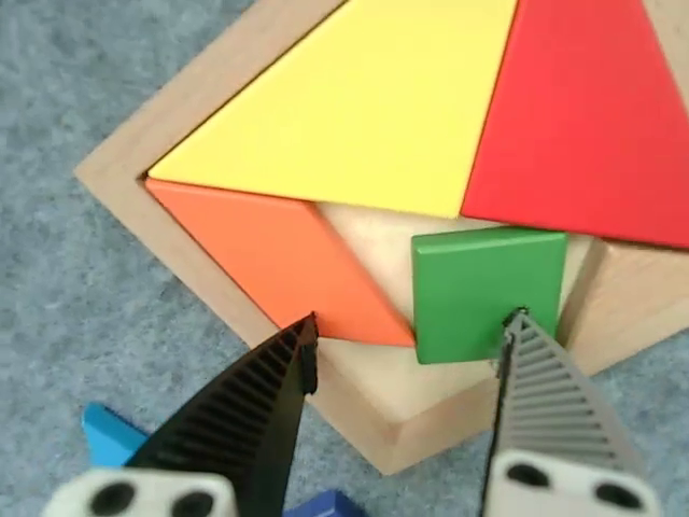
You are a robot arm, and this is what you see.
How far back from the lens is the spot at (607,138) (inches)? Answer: Approximately 3.9 inches.
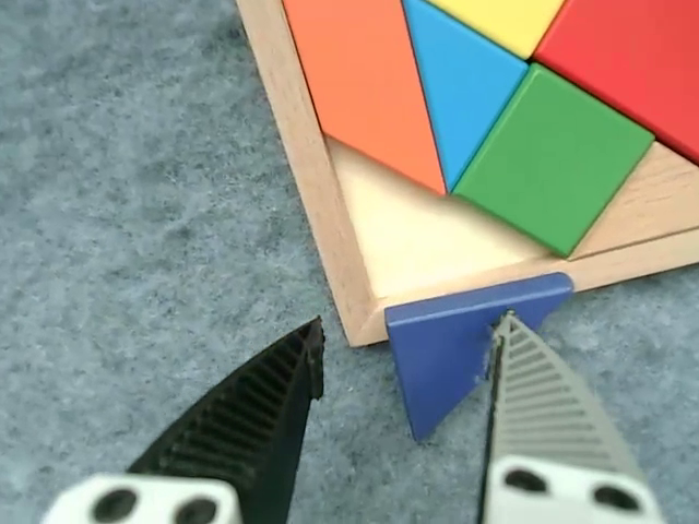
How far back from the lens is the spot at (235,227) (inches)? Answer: Approximately 5.4 inches.
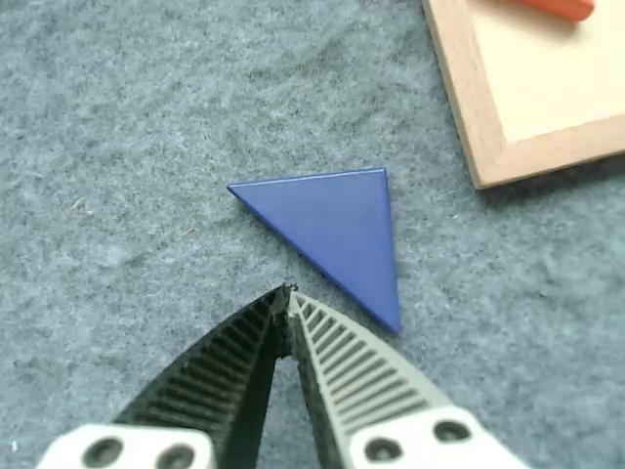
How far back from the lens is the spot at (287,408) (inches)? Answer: Approximately 5.2 inches.
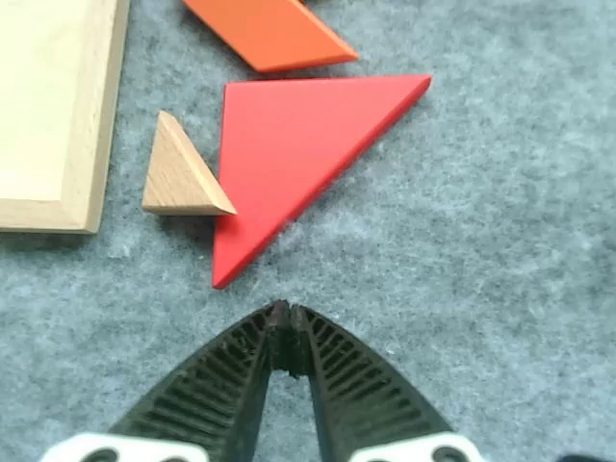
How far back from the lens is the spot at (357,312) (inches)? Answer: Approximately 5.3 inches.
